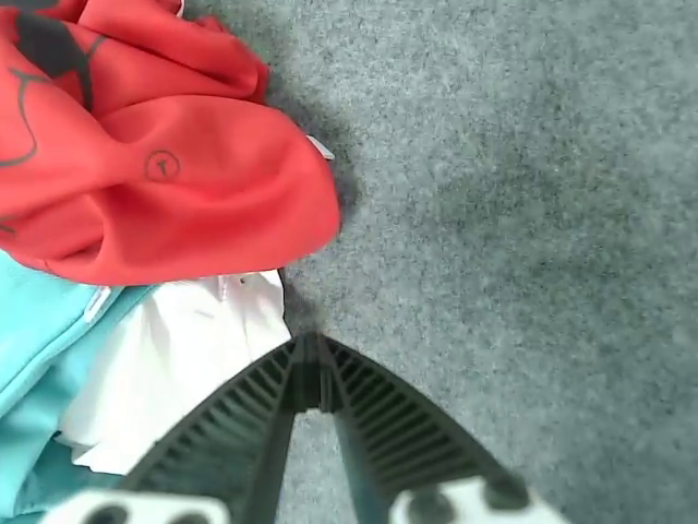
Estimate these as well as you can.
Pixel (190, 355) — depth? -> Approx. 0.203 m.
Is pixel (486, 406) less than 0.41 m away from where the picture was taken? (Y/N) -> Y.
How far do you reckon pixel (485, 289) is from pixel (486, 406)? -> Approx. 0.052 m.
